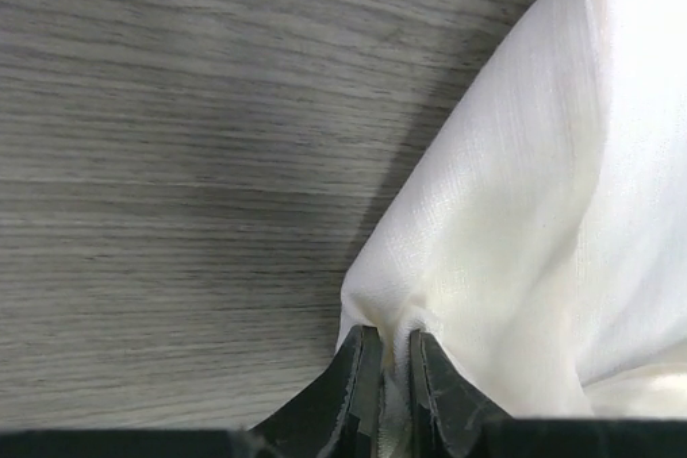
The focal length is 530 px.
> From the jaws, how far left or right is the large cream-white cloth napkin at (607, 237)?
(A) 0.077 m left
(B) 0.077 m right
(B) 0.077 m right
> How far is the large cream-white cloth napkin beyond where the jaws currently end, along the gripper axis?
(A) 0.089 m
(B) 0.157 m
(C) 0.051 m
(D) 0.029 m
(C) 0.051 m
